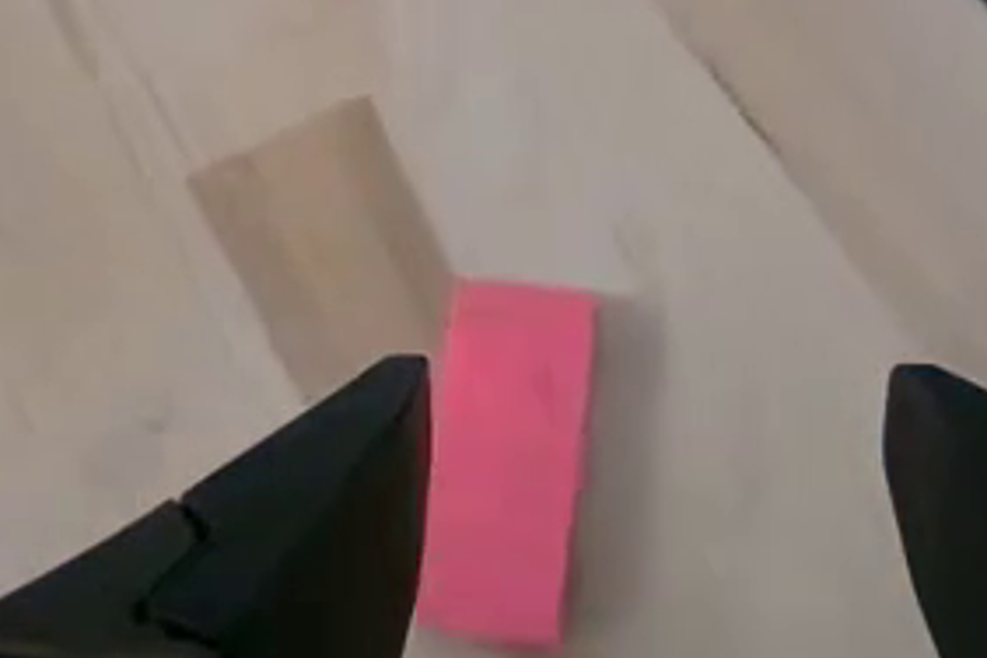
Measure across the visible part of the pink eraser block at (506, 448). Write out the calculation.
Real span ~ 5.0 cm
Edges: (491, 643), (520, 283)
Span in the image = sqrt((520 - 491)**2 + (643 - 283)**2) = 361 px
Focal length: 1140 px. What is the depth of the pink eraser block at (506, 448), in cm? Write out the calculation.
Distance from the camera = focal length * real span / span in the image = 1140 * 5.0 / 361 = 15.8 cm
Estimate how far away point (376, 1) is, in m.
0.194
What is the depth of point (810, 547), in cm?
15.8
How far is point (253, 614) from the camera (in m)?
0.061
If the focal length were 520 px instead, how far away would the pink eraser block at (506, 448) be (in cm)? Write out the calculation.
Distance from the camera = focal length * real span / span in the image = 520 * 5.0 / 361 = 7.2 cm
